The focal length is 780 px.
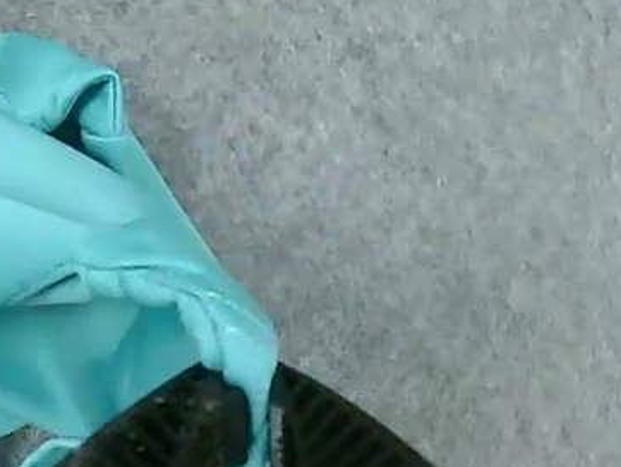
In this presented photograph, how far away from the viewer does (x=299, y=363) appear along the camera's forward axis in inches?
12.86

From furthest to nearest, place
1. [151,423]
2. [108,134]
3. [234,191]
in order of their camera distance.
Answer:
[234,191] > [108,134] > [151,423]

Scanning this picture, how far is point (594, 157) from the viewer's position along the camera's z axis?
1.294 ft

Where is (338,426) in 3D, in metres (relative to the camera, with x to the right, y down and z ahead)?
(0.004, 0.029, 0.117)

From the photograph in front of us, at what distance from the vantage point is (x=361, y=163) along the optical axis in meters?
0.34

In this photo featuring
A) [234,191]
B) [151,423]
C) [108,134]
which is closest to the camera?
[151,423]

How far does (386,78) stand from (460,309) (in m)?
0.11

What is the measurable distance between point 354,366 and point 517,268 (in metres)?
0.10

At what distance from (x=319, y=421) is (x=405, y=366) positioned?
235 mm

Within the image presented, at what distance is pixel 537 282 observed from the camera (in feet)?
1.24

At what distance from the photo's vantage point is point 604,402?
39.4cm

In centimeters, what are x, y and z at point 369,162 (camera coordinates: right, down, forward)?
(2.6, -3.1, 34.4)

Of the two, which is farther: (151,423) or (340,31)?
(340,31)

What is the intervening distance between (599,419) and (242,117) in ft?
0.77

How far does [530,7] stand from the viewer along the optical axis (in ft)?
1.25

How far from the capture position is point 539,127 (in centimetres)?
38.1

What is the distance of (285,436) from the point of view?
4.81 inches

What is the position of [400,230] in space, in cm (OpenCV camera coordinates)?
(4.0, -0.1, 34.9)

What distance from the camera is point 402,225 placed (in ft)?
1.15

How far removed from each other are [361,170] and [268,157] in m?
0.04

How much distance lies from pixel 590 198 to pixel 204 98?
0.663 feet

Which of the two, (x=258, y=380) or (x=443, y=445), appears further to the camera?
(x=443, y=445)

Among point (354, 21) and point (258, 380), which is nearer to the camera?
point (258, 380)
